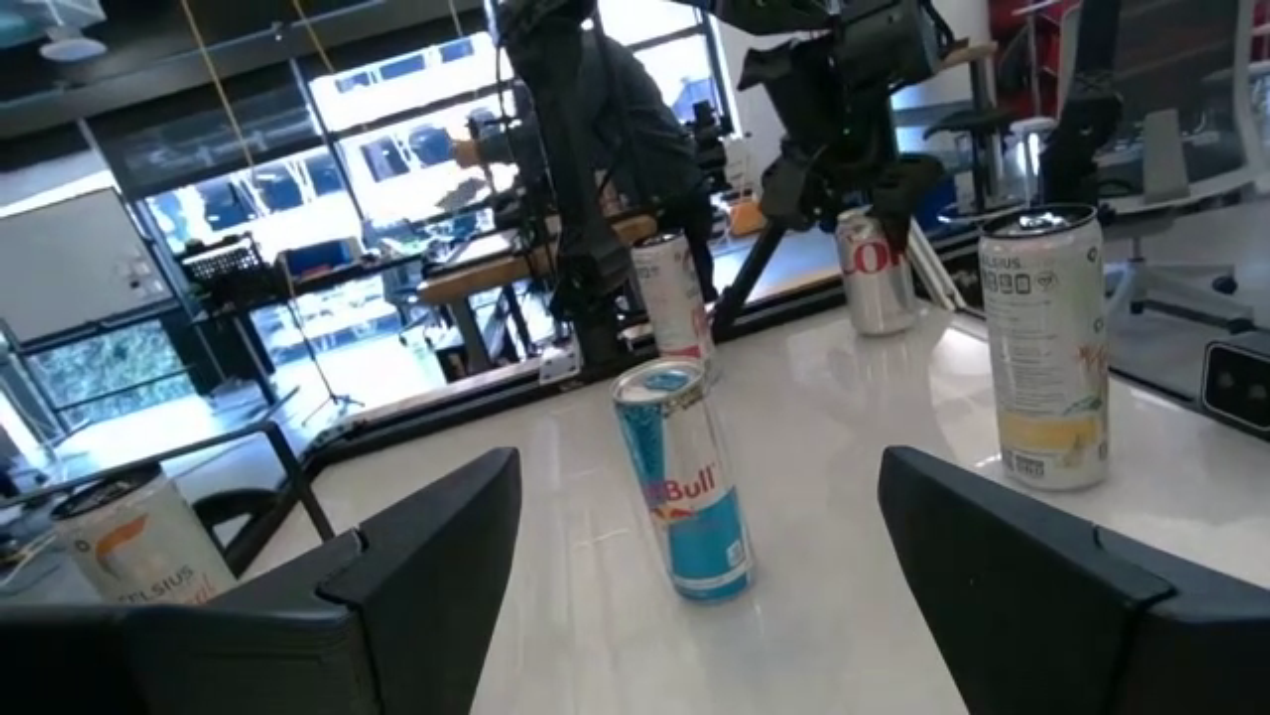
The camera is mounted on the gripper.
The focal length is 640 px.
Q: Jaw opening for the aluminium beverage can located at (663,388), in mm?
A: 48 mm
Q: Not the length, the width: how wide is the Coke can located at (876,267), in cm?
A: 6.4 cm
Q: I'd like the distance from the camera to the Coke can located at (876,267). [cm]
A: 64.0 cm
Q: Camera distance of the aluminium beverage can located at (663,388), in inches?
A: 13.1 in
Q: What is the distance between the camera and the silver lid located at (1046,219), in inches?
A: 13.4 in
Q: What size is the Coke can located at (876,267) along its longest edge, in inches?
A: 5.1 in
